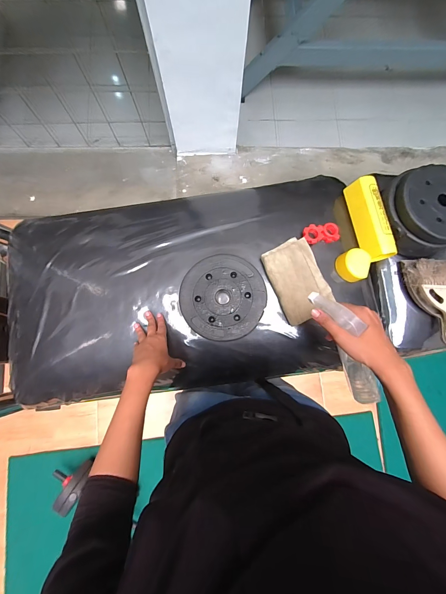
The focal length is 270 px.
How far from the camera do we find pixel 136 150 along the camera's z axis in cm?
132.5

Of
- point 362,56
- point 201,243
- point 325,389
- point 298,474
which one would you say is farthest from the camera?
point 362,56

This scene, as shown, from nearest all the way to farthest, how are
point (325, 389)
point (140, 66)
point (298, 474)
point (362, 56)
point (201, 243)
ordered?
point (298, 474) < point (201, 243) < point (325, 389) < point (140, 66) < point (362, 56)

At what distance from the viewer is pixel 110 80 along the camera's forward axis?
1840 mm

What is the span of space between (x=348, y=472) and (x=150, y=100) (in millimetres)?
2103

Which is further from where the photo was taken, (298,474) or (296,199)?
(296,199)

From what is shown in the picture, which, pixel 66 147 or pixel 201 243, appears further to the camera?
pixel 66 147

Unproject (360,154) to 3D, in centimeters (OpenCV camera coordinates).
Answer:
(67.4, -69.8, 133.0)

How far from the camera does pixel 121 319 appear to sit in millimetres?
583

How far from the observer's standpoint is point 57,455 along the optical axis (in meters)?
1.17

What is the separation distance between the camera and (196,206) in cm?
62.3

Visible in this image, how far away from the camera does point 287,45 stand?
1.37m

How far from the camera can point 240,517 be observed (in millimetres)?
184

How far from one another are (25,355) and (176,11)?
3.179ft

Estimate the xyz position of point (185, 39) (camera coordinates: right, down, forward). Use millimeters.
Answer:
(-110, -763, 802)

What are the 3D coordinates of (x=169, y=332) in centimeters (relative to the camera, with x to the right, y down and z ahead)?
(-11.4, 7.5, 57.7)

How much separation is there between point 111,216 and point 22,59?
1.86 metres

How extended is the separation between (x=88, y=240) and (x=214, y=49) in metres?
0.72

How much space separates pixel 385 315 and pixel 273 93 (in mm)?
1668

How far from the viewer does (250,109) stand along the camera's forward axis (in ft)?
5.36

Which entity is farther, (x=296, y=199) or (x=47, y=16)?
(x=47, y=16)

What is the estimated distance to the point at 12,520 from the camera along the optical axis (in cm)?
106.9

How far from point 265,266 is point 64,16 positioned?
2.25m
